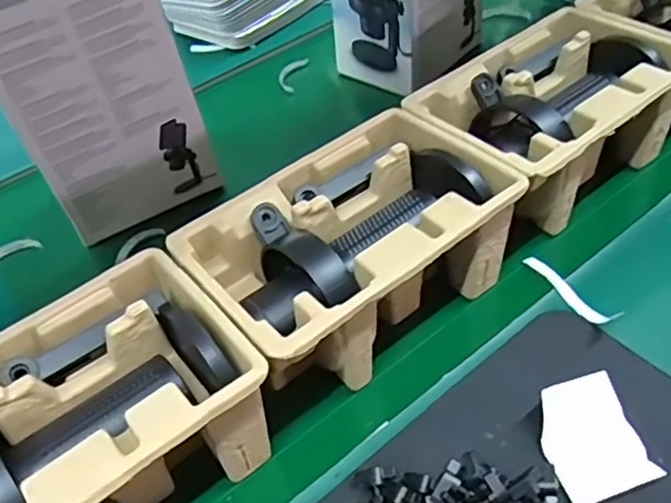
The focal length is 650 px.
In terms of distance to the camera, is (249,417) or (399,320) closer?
(249,417)

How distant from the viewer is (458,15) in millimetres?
753

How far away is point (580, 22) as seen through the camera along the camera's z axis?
610mm

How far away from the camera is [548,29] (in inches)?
24.10

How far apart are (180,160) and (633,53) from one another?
0.428m

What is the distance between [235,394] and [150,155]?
0.315 metres

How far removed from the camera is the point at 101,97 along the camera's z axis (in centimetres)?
54.0

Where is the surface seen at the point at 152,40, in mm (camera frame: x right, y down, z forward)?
(-154, -178, 543)

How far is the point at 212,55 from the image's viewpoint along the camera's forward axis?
34.62 inches

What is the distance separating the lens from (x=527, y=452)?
416 millimetres

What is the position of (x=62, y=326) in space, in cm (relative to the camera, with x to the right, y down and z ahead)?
(-18.1, 5.0, 42.7)

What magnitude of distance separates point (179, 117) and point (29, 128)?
129 mm

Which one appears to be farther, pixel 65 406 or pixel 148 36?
pixel 148 36

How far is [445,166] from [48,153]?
0.332 m

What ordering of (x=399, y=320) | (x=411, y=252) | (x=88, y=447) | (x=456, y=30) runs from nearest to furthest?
(x=88, y=447) < (x=411, y=252) < (x=399, y=320) < (x=456, y=30)

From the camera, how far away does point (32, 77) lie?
0.507 m

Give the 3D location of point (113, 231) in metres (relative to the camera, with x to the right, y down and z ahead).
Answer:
(-0.219, -0.020, 0.634)

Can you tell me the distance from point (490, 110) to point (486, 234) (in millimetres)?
144

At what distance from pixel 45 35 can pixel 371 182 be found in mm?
274

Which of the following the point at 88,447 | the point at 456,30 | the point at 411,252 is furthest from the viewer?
the point at 456,30

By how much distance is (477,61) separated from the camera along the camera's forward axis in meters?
0.580

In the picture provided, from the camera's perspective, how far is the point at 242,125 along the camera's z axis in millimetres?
776

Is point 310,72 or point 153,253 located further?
point 310,72
